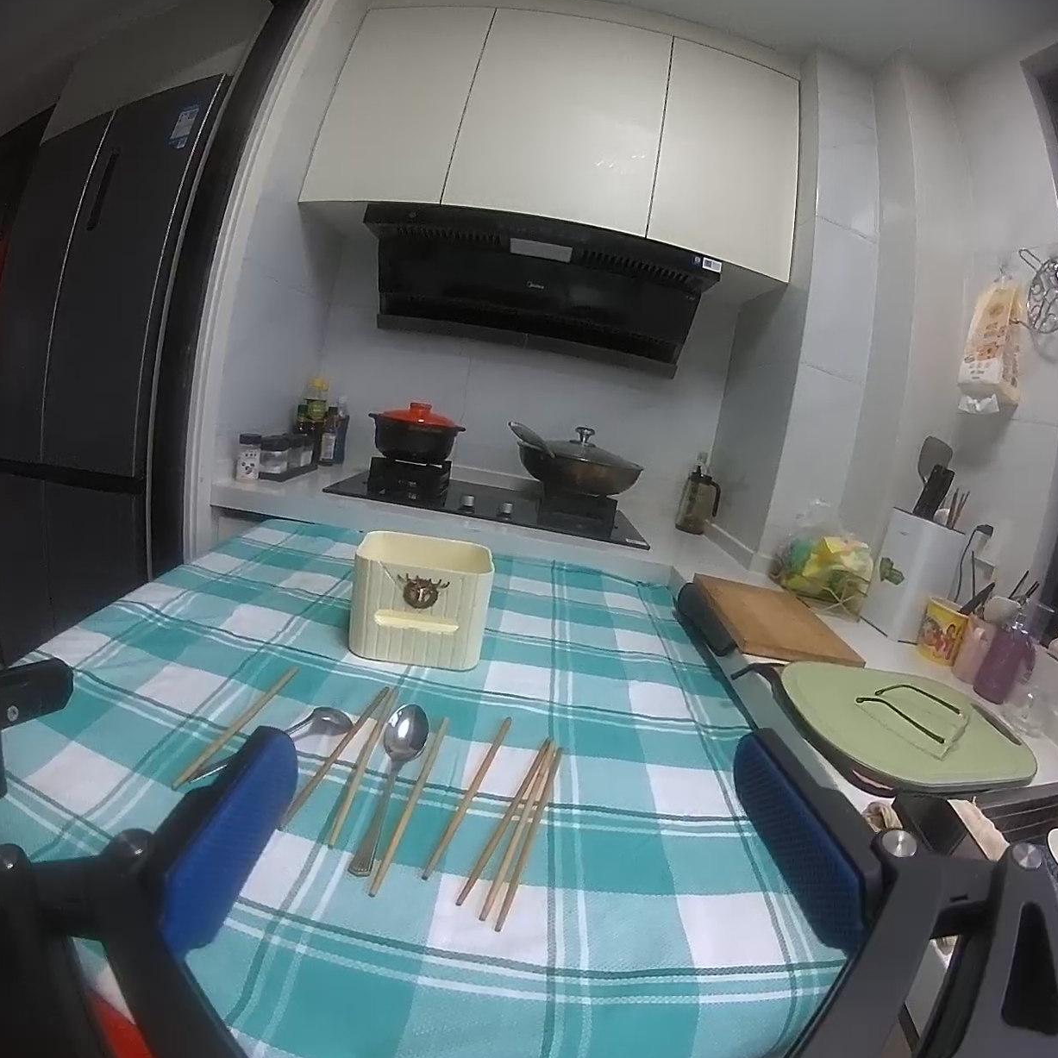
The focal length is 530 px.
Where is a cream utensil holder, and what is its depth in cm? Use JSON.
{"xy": [419, 604], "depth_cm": 58.6}
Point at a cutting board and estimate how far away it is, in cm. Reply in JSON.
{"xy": [769, 623], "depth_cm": 73.9}
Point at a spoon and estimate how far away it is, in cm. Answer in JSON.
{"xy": [404, 736], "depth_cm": 45.7}
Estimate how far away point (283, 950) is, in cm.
23.3
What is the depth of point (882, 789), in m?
0.372
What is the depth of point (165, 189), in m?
0.775
